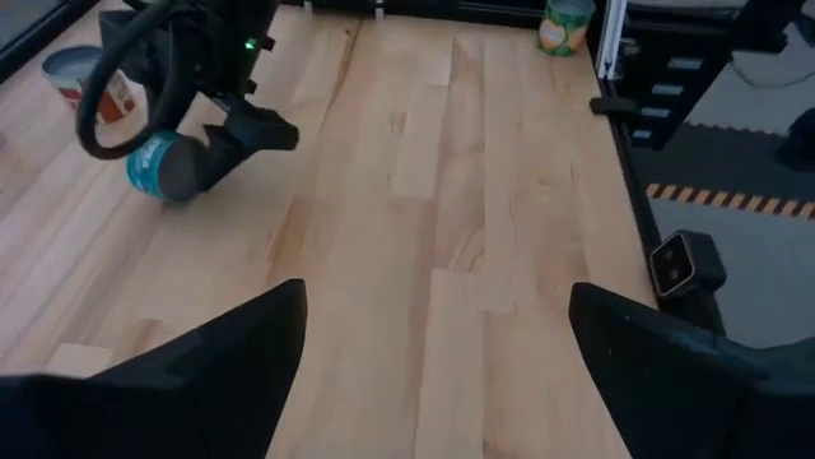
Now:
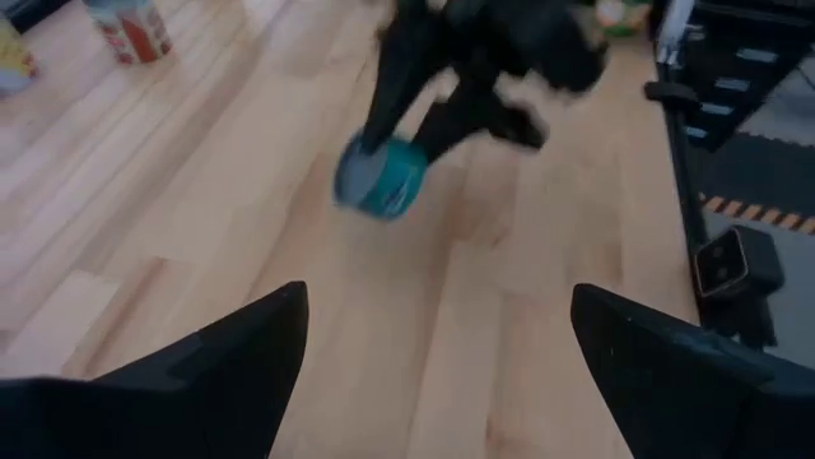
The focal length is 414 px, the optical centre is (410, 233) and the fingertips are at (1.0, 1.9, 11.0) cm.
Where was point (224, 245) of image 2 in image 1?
[213, 299]
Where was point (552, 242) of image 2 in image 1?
[522, 259]
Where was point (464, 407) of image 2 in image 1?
[460, 423]
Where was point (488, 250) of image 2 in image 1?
[465, 273]
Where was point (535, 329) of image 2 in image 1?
[516, 345]
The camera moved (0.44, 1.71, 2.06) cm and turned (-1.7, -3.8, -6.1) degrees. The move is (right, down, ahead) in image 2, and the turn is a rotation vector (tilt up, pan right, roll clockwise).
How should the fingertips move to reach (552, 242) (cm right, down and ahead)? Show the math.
In image 1: (522, 259)
Lens distortion: small
Without the rotation = (522, 259) rotated by (1.7, 3.8, 6.1) degrees = (549, 261)
Parallax in y = 261 - 242 = 19 px
Pixels from centre = 261 - 233 = 28 px
Depth = (focal length × move down - pixels from centre × move ahead) / parallax = (414 × 1.71 - 28 × 2.06) / 19 = (707.94 - 57.68) / 19 = 650.26 / 19 = 34.2 cm
Right of the camera = (x - centre x) × depth / focal length = (552 - 410) × 34.2 / 414 = 11.7 cm
Down from the camera = (y - centre y) × depth / focal length = (242 - 233) × 34.2 / 414 = 0.7 cm
Offset = (right, down, depth) - fingertips = (11.7, 0.7, 34.2) - (1.0, 1.9, 11.0) = (10.7, -1.2, 23.2) cm
Between the fingers? no
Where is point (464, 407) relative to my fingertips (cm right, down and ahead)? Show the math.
In image 1: (460, 423)
Lens distortion: small, but the parallax is too slight for a reliable depth
Estimated depth ≈ 26.4 cm
Right of the camera = (x - centre x) × depth / focal length = (464 - 410) × 26.4 / 414 = 3.4 cm
Down from the camera = (y - centre y) × depth / focal length = (407 - 233) × 26.4 / 414 = 11.1 cm
Offset = (right, down, depth) - fingertips = (3.4, 11.1, 26.4) - (1.0, 1.9, 11.0) = (2.4, 9.2, 15.4) cm
Between the fingers? no
